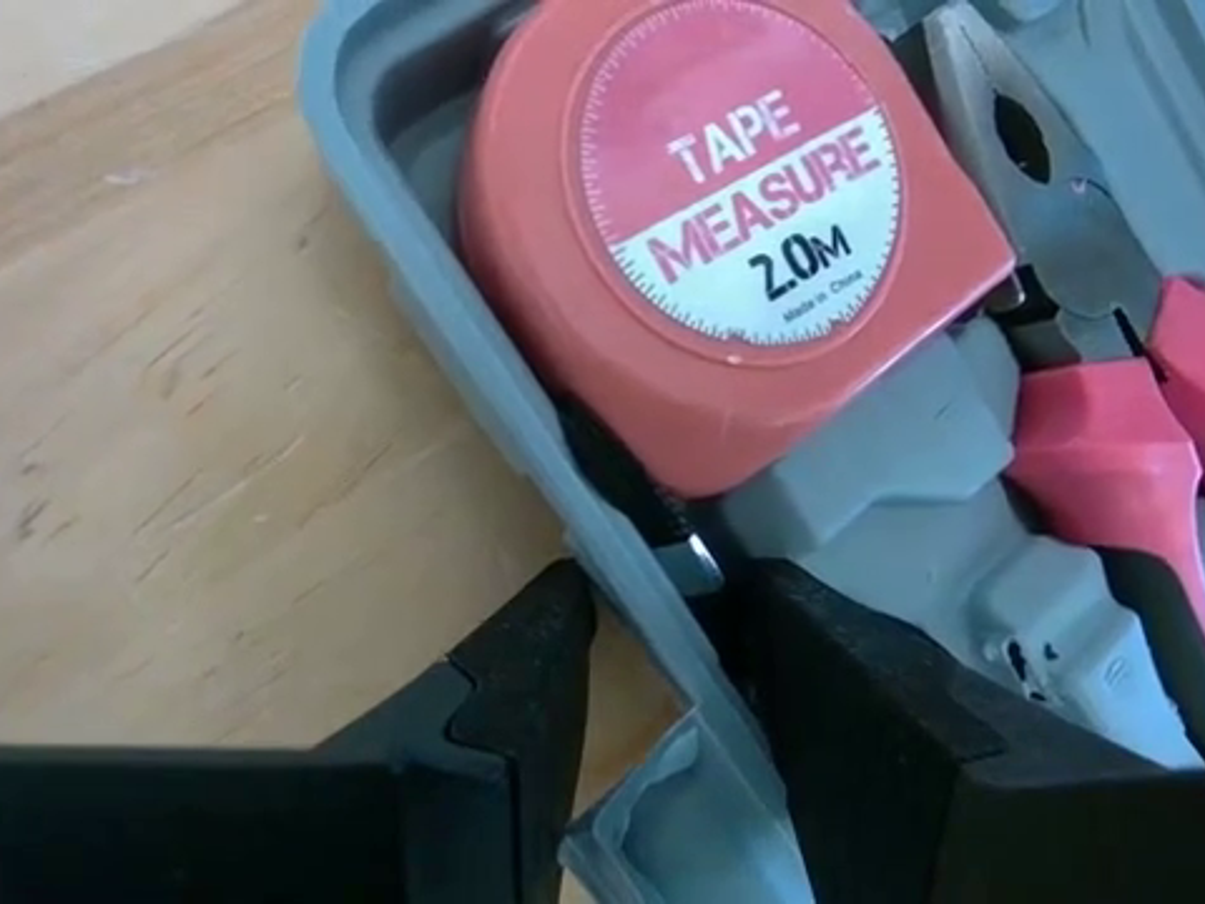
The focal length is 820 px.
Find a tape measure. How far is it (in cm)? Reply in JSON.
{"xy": [729, 234], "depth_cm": 8.5}
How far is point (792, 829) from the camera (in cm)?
9.8
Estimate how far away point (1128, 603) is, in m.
0.11
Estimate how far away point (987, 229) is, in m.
0.09
